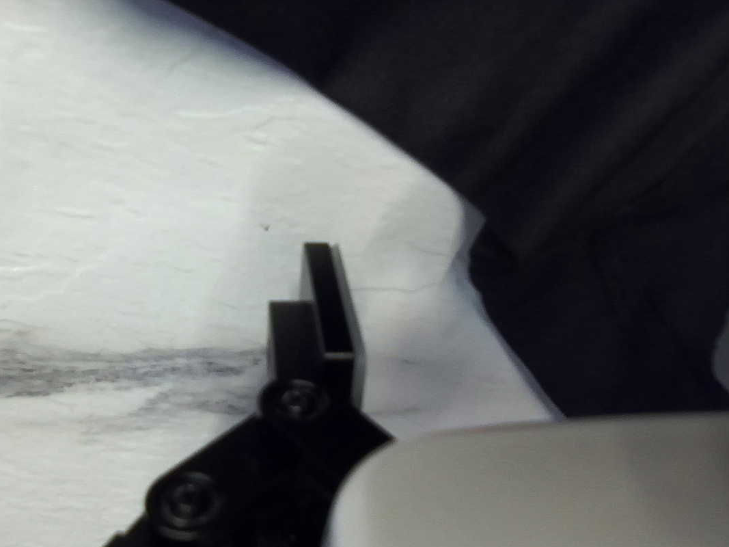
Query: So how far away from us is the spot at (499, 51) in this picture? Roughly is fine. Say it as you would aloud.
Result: seven inches
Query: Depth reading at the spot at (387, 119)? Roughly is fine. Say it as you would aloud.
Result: seven inches
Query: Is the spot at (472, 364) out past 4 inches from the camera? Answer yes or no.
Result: yes
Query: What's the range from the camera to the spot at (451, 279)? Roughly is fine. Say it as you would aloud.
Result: eight inches
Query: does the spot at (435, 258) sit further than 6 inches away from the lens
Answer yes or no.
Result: yes
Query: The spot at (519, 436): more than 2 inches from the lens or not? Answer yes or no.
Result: yes
